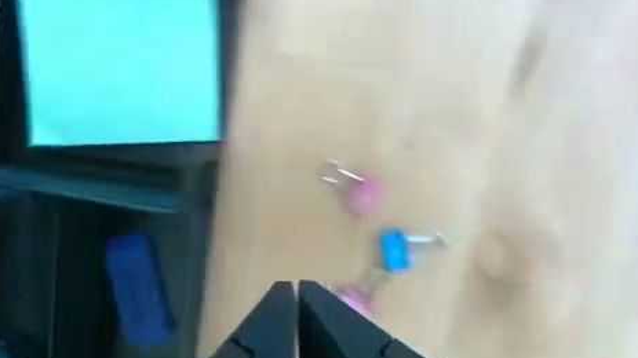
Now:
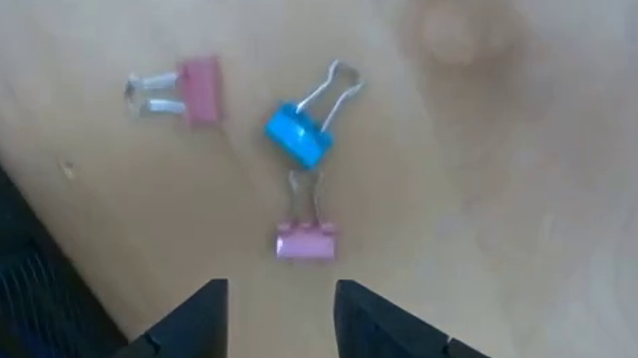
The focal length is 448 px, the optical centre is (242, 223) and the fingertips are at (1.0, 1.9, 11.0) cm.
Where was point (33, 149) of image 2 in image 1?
[251, 150]
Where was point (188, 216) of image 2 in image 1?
[301, 247]
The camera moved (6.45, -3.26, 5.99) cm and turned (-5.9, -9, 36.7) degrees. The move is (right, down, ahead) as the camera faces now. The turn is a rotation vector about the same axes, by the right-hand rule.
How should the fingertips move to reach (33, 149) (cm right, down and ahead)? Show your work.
Same point in image 1: (251, 150)
Lens distortion: small
Without the rotation = (251, 150) rotated by (5.9, 9, -36.7) degrees = (257, 91)
Disparity in x = 257 − 33 = 224 px
Pixels from centre = 257 − 242 = 15 px
Depth = (focal length × move right − pixels from centre × move ahead) ÷ disparity = (448 × 6.45 − 15 × 5.99) ÷ 224 = (2889.6 − 89.85) ÷ 224 = 2799.75 ÷ 224 = 12.5 cm
Right of the camera = (x − centre x) × depth ÷ focal length = (33 − 242) × 12.5 ÷ 448 = -5.8 cm
Down from the camera = (y − centre y) × depth ÷ focal length = (149 − 223) × 12.5 ÷ 448 = -2.1 cm
From the fingertips = (right, down, depth) − fingertips = (-5.8, -2.1, 12.5) − (1.0, 1.9, 11.0) = (-6.8, -4.0, 1.5) cm
If I closed now, would that point be between the fingertips? no
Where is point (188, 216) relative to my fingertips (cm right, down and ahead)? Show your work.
Same point in image 1: (301, 247)
Lens distortion: small
Without the rotation = (301, 247) rotated by (5.9, 9, -36.7) degrees = (359, 140)
Disparity in x = 359 − 188 = 171 px
Pixels from centre = 359 − 242 = 117 px
Depth = (focal length × move right − pixels from centre × move ahead) ÷ disparity = (448 × 6.45 − 117 × 5.99) ÷ 171 = (2889.6 − 700.83) ÷ 171 = 2188.77 ÷ 171 = 12.8 cm
Right of the camera = (x − centre x) × depth ÷ focal length = (188 − 242) × 12.8 ÷ 448 = -1.5 cm
Down from the camera = (y − centre y) × depth ÷ focal length = (216 − 223) × 12.8 ÷ 448 = -0.2 cm
From the fingertips = (right, down, depth) − fingertips = (-1.5, -0.2, 12.8) − (1.0, 1.9, 11.0) = (-2.5, -2.1, 1.8) cm
If I closed now, would that point be between the fingertips? no
